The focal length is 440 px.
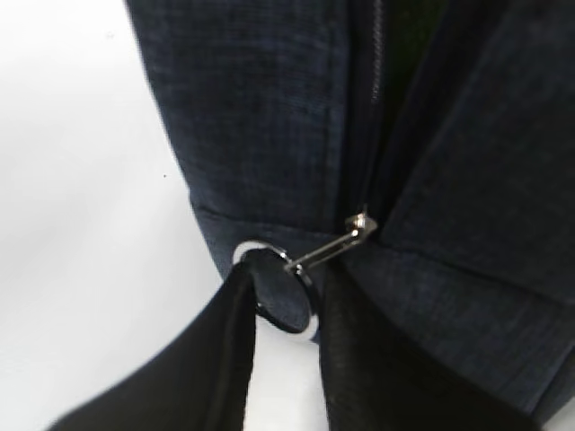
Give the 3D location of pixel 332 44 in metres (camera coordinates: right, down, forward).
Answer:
(0.006, -0.022, 0.064)

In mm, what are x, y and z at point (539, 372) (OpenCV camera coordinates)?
(63, 44, 113)

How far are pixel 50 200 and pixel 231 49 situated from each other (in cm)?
22.3

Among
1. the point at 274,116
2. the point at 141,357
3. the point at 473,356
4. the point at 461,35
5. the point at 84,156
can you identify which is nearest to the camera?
the point at 461,35

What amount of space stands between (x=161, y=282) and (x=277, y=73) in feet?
0.533

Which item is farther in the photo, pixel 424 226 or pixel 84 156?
pixel 84 156

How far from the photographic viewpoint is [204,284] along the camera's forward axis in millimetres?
206

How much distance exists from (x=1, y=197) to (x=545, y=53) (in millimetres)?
289

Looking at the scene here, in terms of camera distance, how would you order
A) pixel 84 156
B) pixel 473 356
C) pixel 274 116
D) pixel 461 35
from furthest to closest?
pixel 84 156, pixel 473 356, pixel 274 116, pixel 461 35

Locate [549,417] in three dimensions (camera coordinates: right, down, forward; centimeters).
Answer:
(7.8, 6.6, 13.3)

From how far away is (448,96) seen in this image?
0.207ft

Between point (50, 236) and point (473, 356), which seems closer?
point (473, 356)

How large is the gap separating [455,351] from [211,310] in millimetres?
69

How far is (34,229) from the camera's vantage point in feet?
0.797

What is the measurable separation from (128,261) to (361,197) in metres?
0.167

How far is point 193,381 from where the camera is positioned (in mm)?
67

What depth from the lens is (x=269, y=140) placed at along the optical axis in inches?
3.24

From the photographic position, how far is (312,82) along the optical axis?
0.070 metres

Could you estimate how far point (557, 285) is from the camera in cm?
8.5

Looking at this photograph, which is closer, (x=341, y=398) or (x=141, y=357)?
(x=341, y=398)

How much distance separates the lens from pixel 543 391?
120 millimetres

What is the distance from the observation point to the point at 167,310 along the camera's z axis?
202mm
